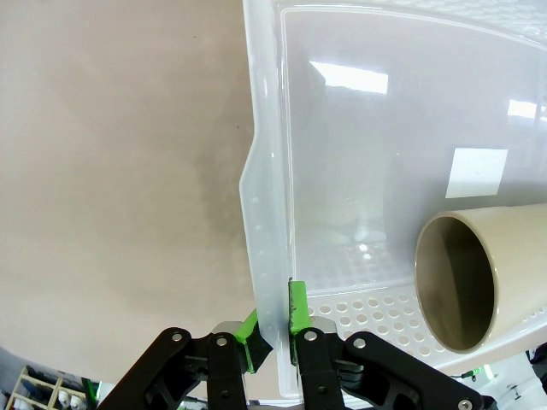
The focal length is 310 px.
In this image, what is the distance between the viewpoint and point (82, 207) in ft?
0.60

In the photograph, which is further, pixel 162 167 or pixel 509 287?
pixel 162 167

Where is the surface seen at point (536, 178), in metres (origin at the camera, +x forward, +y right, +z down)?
(0.177, 0.204, -0.024)

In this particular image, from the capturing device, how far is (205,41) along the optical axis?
13.6 cm

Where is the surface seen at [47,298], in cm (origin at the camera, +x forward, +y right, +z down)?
(22.9, -21.3, 8.4)

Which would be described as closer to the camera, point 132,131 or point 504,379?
point 132,131

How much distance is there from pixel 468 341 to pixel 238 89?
202mm

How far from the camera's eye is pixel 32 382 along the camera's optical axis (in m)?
2.10

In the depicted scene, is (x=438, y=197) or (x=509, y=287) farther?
(x=438, y=197)

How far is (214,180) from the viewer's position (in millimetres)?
175

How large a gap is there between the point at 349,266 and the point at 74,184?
194mm

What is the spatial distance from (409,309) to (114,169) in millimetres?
223

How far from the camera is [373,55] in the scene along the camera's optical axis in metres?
0.14

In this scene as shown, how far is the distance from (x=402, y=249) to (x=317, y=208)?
7.3 centimetres

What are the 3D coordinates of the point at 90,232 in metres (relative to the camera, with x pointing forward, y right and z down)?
(0.192, -0.129, 0.016)

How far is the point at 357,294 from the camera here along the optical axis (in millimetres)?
220

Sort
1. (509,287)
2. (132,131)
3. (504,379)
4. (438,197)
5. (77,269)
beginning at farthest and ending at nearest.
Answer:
(504,379) → (77,269) → (438,197) → (132,131) → (509,287)

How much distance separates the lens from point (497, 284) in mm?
121

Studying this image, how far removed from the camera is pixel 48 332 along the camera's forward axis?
25.6 centimetres

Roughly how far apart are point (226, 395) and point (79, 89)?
170 millimetres

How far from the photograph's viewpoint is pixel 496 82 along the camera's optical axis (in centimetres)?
14.2

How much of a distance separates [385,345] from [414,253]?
13.4cm

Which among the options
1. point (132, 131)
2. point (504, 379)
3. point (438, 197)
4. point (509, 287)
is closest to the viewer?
point (509, 287)
